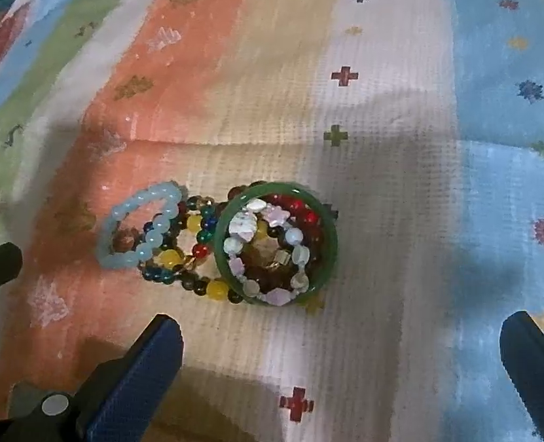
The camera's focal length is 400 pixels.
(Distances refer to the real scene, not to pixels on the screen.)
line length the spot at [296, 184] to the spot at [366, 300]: 87 mm
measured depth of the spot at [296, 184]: 257 mm
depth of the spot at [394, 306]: 208 mm
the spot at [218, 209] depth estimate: 260 mm
